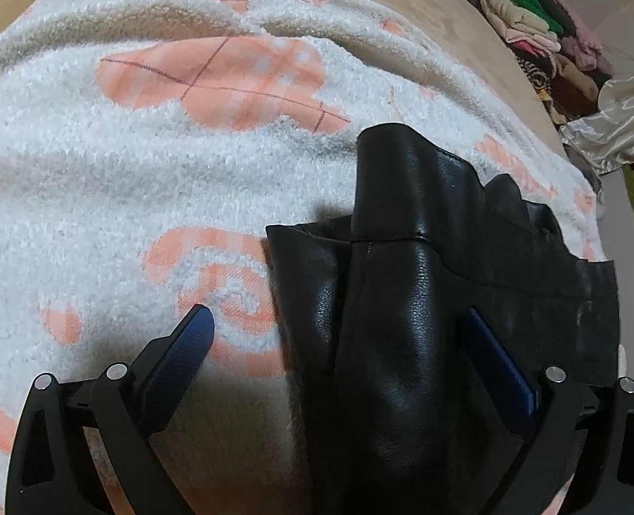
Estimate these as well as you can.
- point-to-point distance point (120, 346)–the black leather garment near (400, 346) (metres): 0.096
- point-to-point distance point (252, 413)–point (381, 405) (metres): 0.051
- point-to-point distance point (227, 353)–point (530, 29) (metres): 1.660
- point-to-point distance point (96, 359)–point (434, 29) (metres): 0.623
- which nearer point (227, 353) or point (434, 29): point (227, 353)
